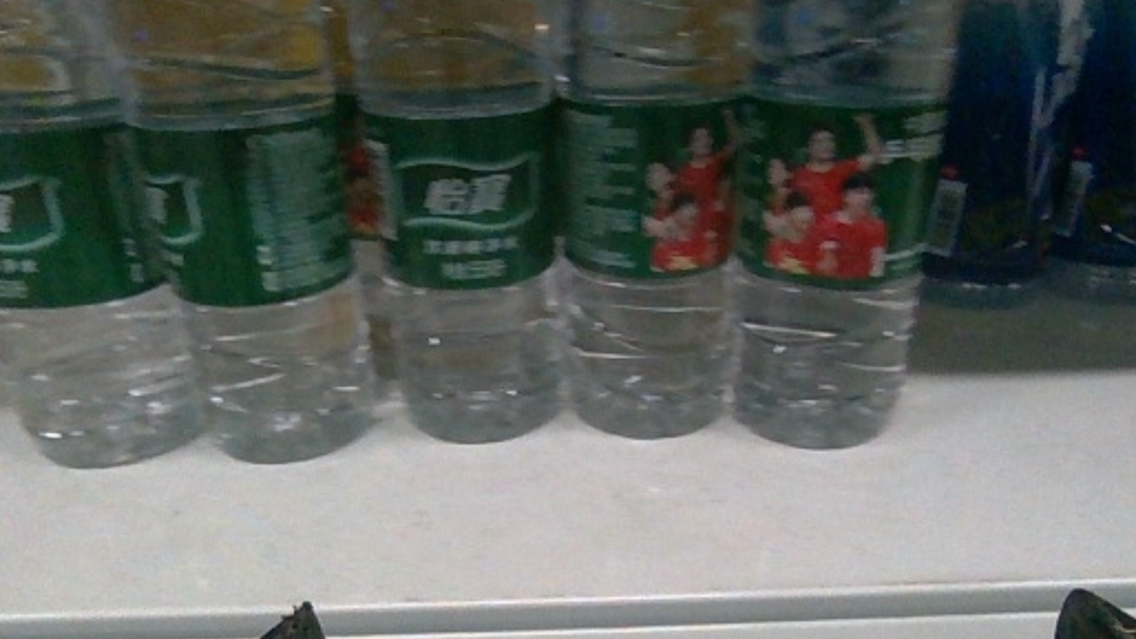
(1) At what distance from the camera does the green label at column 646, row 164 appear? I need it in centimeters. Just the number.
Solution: 27.5
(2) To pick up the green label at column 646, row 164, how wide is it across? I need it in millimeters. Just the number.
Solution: 53
